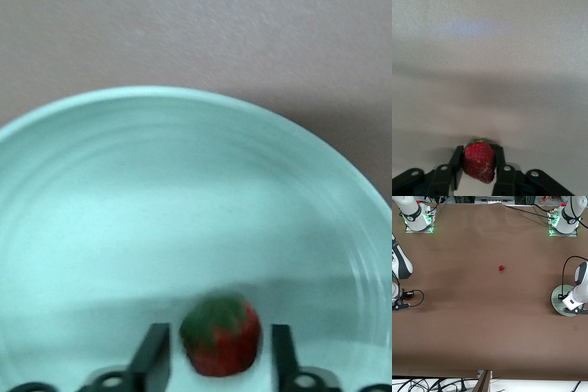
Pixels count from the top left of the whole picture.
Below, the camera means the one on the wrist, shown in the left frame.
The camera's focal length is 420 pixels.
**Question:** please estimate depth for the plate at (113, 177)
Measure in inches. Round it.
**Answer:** I'd estimate 6 in.

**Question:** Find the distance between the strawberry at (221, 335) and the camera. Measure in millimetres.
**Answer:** Roughly 156 mm from the viewpoint.

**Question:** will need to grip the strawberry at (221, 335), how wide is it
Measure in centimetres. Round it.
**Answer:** 3 cm wide.

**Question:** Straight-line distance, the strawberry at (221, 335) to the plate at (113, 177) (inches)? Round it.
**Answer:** Approximately 3 in.

